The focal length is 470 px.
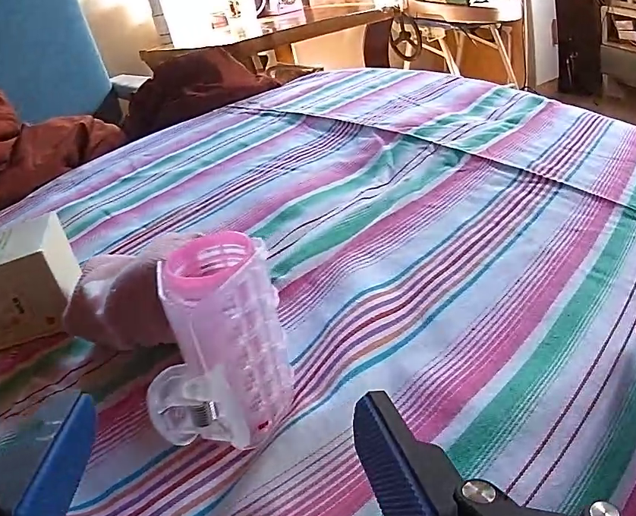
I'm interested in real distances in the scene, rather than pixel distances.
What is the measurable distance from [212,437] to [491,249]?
0.170 metres

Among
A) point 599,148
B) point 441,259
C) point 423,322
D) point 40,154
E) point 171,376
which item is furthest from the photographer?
point 40,154

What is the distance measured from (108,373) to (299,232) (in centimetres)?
13.3

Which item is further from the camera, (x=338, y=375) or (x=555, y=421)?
(x=338, y=375)

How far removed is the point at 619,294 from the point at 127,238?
0.978 ft

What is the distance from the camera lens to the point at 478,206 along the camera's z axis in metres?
0.272

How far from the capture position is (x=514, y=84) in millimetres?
1726

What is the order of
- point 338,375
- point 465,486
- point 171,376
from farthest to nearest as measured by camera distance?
point 338,375 > point 171,376 > point 465,486

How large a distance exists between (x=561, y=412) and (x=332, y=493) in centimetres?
8.7

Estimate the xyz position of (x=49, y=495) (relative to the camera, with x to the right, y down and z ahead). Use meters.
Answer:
(-0.049, 0.046, 0.070)

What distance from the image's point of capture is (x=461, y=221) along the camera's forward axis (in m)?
0.260

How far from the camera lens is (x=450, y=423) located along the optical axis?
15.1cm

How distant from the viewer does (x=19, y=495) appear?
62 mm

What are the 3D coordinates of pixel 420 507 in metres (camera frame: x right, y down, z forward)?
(0.021, 0.045, 0.076)

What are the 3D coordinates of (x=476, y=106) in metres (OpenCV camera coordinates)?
(0.156, -0.143, 0.416)

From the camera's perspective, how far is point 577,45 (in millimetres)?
1929

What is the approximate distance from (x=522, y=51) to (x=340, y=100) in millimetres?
1647

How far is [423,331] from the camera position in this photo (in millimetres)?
192

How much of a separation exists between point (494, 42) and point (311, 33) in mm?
1160

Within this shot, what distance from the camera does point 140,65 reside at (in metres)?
1.199

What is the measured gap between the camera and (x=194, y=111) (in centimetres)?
51.5

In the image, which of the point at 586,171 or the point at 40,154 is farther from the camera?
the point at 40,154

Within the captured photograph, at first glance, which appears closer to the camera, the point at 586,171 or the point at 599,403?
the point at 599,403
